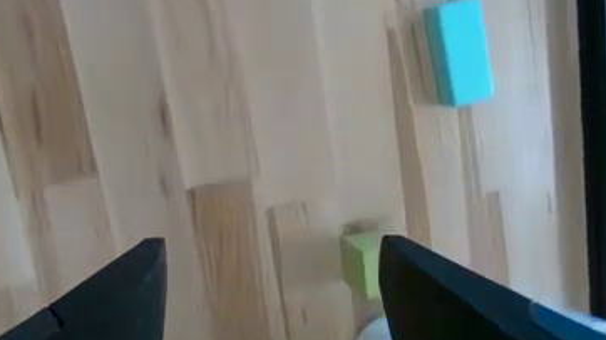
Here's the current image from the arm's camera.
### To stop the small yellow-green cube @ (360, 245) from being pushed sideways into the teal block @ (457, 37), which side of the small yellow-green cube @ (360, 245) should a stopper go on, left or right, as the camera sees it?
A. right B. left
A

### Would the small yellow-green cube @ (360, 245) have to shift right in the image to move horizontally toward the teal block @ (457, 37)?
A. yes B. no
A

